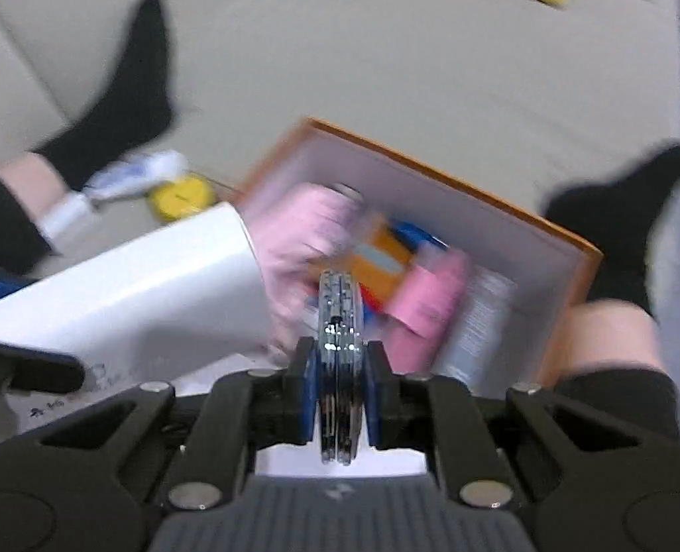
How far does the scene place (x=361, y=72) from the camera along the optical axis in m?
0.535

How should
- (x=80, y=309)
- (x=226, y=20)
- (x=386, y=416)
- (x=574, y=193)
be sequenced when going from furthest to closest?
(x=226, y=20)
(x=574, y=193)
(x=80, y=309)
(x=386, y=416)

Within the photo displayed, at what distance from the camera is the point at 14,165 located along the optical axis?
1.403 ft

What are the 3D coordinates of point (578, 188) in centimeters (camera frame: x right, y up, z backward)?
(22.9, 8.1, -43.9)

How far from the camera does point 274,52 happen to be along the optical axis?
1.880ft

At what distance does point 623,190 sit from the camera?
429 millimetres

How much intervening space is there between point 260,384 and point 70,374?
81mm

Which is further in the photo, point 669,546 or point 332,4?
point 332,4

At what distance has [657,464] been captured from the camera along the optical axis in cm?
5.8

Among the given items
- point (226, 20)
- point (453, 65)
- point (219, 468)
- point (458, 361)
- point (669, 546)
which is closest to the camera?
point (669, 546)

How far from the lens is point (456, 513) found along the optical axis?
5.4 centimetres

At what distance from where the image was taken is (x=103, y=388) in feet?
0.523

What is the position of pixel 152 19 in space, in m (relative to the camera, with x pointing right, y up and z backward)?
(-0.234, 0.312, -0.529)

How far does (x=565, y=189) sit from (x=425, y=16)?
311mm

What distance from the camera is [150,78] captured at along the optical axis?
0.528 metres

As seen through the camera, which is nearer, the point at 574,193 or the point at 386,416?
the point at 386,416

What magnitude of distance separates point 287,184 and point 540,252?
0.180 meters

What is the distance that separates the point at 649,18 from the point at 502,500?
867 mm

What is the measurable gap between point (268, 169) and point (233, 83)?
0.281m

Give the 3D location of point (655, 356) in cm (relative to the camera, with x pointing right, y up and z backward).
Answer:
(23.3, -6.4, -31.6)

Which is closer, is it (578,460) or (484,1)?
(578,460)

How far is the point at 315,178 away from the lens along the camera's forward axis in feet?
1.223
